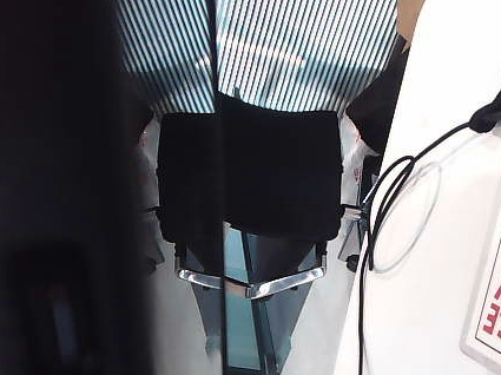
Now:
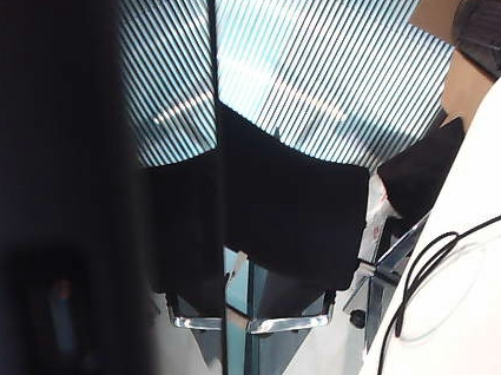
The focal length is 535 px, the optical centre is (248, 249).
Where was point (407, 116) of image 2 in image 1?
[366, 50]
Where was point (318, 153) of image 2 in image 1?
[285, 106]
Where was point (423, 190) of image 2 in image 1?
hidden
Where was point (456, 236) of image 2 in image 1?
[411, 160]
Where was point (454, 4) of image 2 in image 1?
out of view
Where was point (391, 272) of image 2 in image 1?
hidden
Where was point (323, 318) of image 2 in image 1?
[318, 271]
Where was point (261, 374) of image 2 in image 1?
[273, 336]
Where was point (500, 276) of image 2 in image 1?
[458, 195]
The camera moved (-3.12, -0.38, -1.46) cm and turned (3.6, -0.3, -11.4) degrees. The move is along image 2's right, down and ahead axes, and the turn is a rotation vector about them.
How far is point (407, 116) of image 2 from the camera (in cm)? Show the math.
In image 1: (366, 50)
Lens distortion: small
Corrected for the turn = (366, 50) rotated by (-3.6, 0.3, 11.4) degrees = (400, 114)
Parallax in x = 400 - 407 = -7 px, too small to triangulate
Estimated depth ~ 211.4 cm
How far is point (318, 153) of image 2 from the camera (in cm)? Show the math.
In image 1: (285, 106)
Lens distortion: small
Corrected for the turn = (285, 106) rotated by (-3.6, 0.3, 11.4) degrees = (311, 151)
Parallax in x = 311 - 318 = -7 px, too small to triangulate
Estimated depth ~ 224.0 cm
